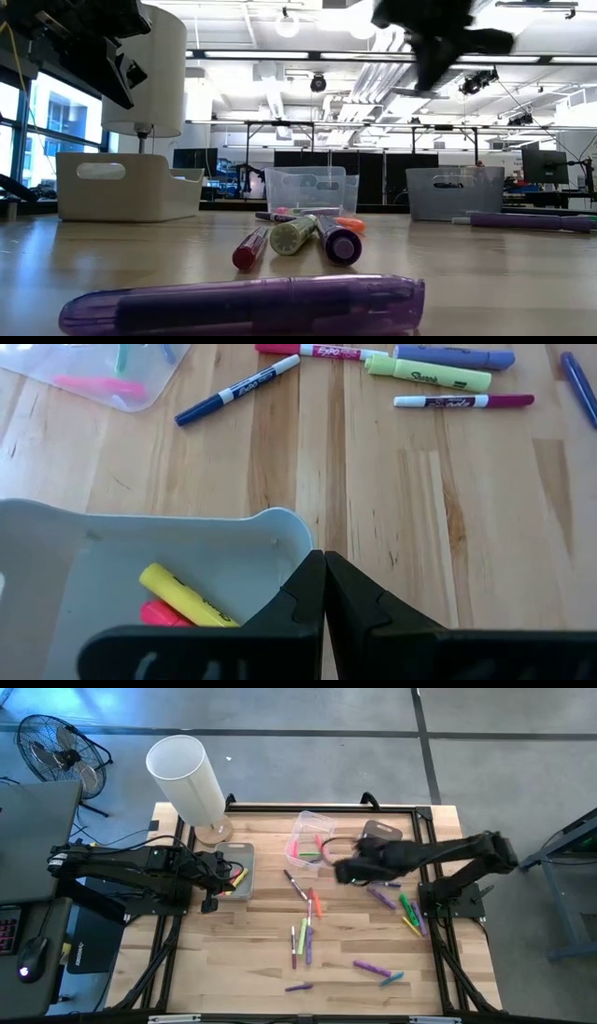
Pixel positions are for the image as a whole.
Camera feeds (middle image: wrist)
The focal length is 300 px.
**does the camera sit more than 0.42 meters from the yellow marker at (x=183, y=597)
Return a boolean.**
False

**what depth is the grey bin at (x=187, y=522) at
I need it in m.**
It's roughly 0.207 meters from the lens.

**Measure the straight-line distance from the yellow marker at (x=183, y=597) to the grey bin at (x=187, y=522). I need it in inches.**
roughly 2.2 inches

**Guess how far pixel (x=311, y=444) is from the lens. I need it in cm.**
Estimated at 27.9 centimeters.

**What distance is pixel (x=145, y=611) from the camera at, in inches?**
8.5 inches.

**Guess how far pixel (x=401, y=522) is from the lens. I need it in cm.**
It's 25.9 centimeters away.

